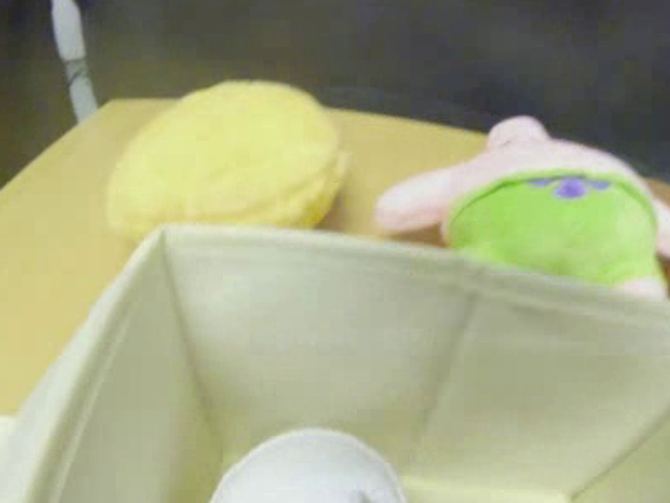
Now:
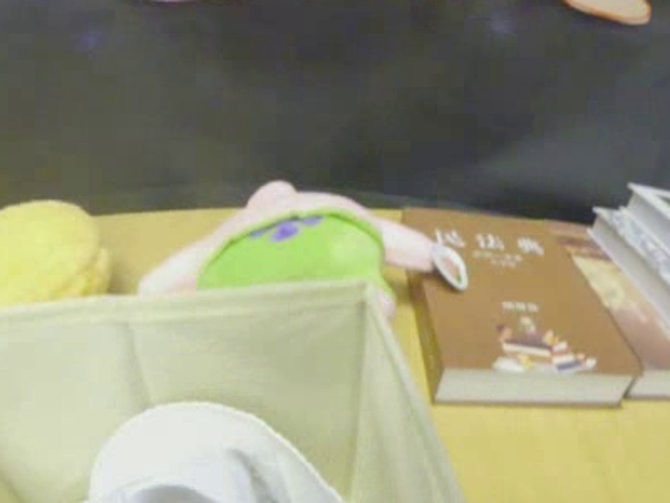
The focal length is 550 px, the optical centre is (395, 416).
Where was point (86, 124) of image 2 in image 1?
[306, 13]
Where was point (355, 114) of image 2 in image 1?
[606, 66]
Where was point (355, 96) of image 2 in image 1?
[611, 48]
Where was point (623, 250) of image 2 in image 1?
out of view
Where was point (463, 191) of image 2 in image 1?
out of view
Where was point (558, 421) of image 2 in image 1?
out of view
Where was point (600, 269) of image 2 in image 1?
out of view
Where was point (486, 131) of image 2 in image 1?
out of view
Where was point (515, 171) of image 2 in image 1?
out of view
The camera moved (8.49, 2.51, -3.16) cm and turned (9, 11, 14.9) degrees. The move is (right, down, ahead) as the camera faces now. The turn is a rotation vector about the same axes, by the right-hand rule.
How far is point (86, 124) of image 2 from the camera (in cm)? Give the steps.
Match in image 1: (306, 13)
Lens distortion: too large to triangulate
Depth: about 58.2 cm
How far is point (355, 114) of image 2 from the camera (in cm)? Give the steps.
Match in image 1: (606, 66)
Lens distortion: too large to triangulate
Depth: about 65.6 cm
